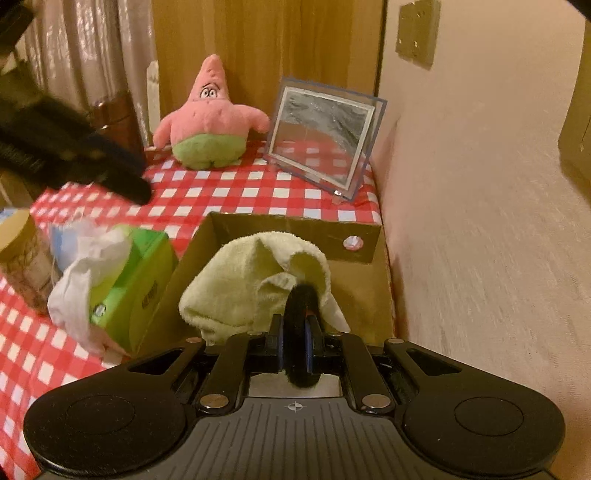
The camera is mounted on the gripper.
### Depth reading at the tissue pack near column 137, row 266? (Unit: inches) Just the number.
10.0

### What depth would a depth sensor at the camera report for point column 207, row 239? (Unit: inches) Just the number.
13.1

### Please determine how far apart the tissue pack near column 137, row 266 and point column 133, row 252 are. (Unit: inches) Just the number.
0.8

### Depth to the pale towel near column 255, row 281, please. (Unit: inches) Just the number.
9.9

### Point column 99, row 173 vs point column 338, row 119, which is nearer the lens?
point column 99, row 173

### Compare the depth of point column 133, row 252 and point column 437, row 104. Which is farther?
point column 133, row 252

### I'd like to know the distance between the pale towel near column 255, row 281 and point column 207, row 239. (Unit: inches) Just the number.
4.7

